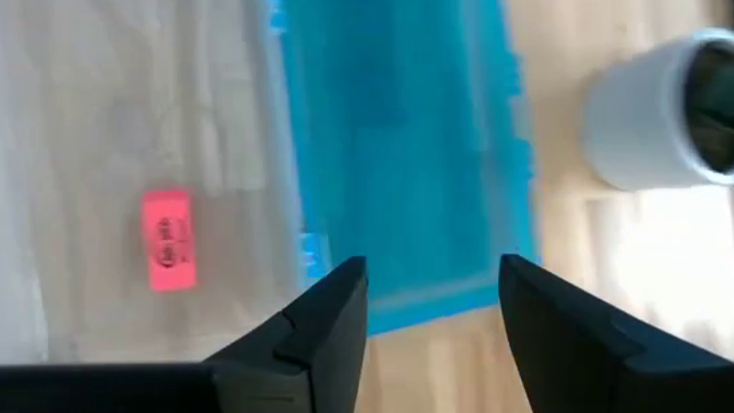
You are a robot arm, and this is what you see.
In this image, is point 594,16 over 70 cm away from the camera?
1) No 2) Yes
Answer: 1
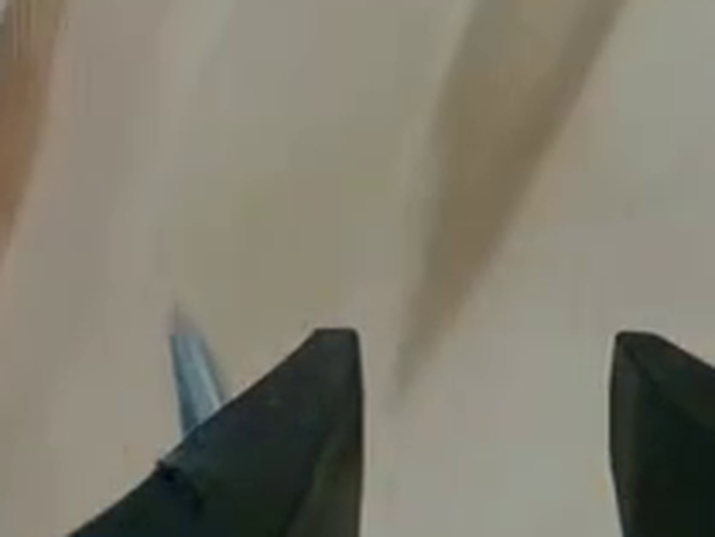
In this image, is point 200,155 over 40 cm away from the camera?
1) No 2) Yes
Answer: 1
